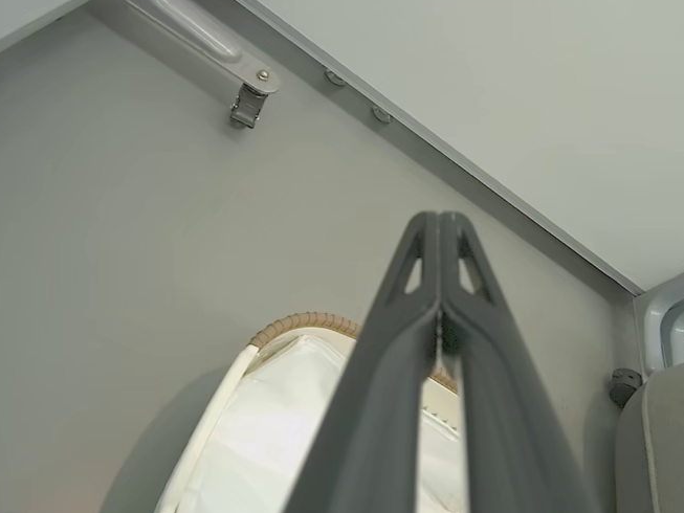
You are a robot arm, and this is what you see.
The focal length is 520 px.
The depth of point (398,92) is 71.3 cm.
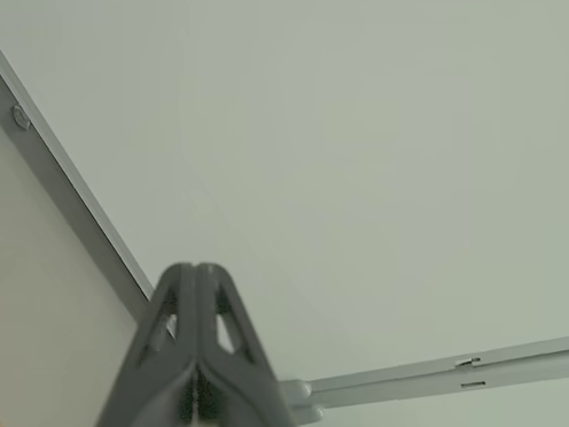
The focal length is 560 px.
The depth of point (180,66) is 65.2 cm.
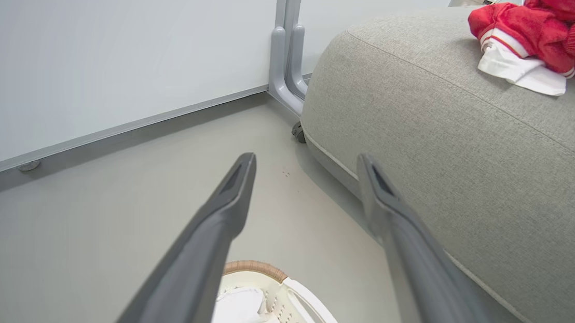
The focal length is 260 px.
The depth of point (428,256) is 6.5 cm.
